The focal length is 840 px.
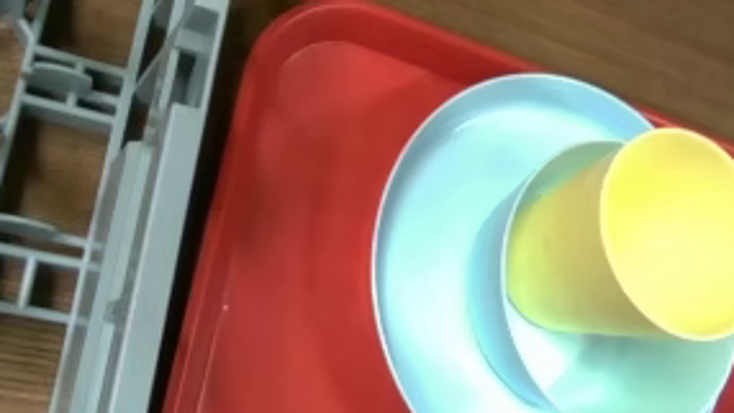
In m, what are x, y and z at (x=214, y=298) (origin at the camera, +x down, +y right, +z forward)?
(0.034, -0.057, 0.311)

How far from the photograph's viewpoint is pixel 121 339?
8.11 inches

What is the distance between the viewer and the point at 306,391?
0.32m

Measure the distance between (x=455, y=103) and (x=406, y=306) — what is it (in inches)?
3.49

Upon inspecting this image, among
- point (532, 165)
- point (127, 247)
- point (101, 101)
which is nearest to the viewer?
point (127, 247)

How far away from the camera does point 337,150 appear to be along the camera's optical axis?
347 mm

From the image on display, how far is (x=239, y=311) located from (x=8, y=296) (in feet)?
0.27

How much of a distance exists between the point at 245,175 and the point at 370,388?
3.85 inches

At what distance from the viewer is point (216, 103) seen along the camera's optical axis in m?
0.33

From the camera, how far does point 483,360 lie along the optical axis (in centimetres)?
34.9

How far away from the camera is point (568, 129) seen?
1.269 ft

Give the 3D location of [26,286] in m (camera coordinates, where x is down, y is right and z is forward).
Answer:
(0.027, -0.115, 0.282)

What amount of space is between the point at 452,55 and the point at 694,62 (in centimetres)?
15.8

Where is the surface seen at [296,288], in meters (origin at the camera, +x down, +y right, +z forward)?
(0.032, -0.028, 0.328)

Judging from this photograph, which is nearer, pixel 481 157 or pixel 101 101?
pixel 101 101

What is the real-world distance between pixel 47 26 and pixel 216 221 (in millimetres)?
96

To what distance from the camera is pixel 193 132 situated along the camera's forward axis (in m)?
0.22

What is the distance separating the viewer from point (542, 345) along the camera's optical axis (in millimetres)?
360

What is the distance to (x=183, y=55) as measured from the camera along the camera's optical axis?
0.24m

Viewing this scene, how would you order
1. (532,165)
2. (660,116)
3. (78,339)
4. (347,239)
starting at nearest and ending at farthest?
1. (78,339)
2. (347,239)
3. (532,165)
4. (660,116)

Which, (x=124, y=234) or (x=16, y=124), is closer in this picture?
(x=124, y=234)

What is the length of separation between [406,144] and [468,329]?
0.08m

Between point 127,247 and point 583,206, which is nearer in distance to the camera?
point 127,247
